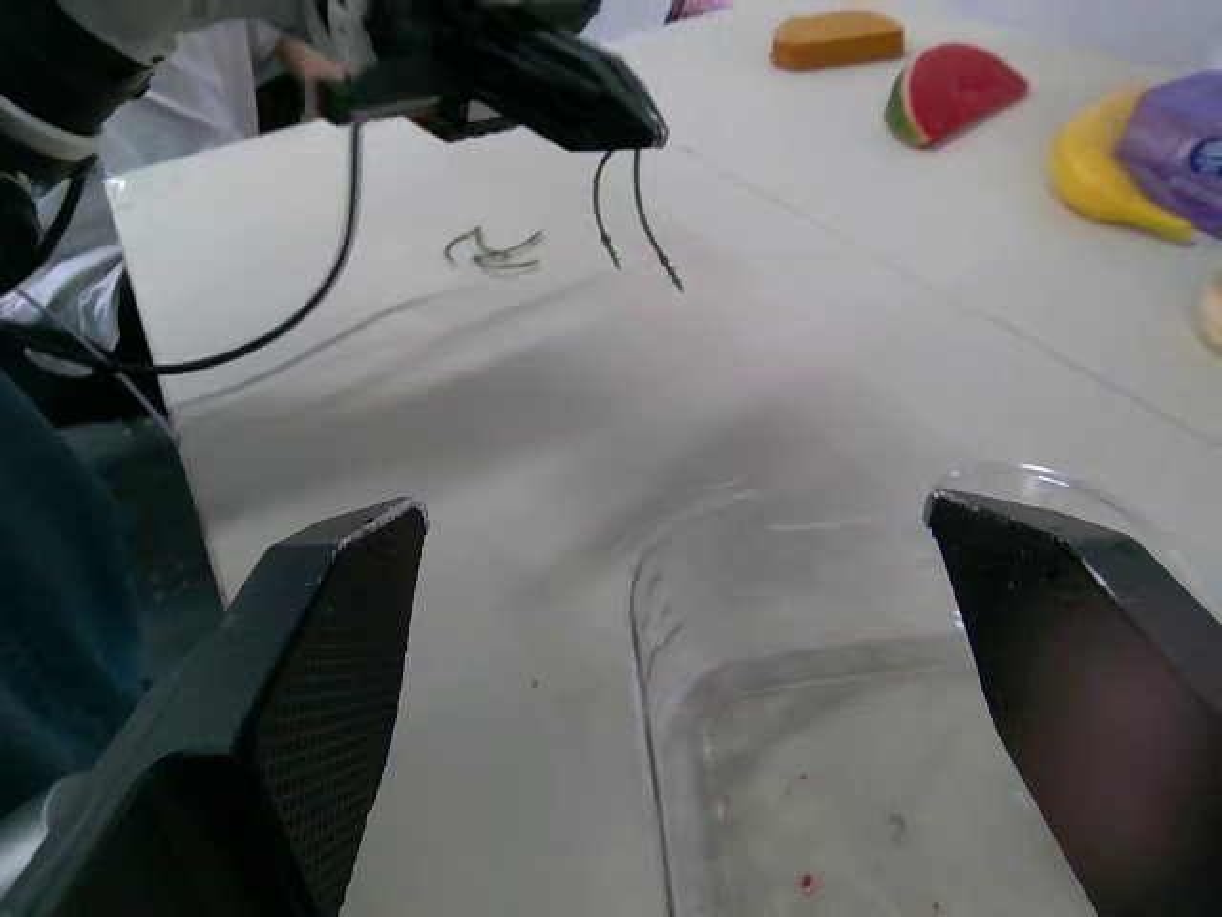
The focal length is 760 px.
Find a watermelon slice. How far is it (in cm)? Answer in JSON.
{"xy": [957, 85], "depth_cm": 55.5}
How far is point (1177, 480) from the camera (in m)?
0.308
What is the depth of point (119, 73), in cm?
27.1
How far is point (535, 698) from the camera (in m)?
0.261
